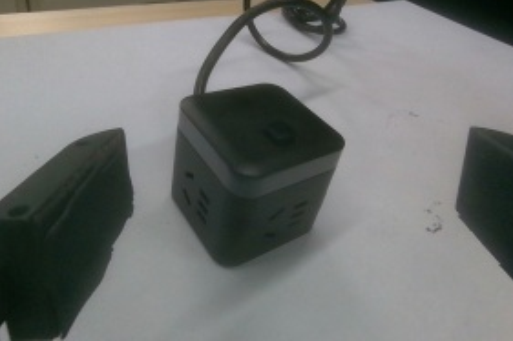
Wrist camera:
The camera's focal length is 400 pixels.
Width across the small black plastic power cube @ x=256, y=148, please. Use cm.
7.3
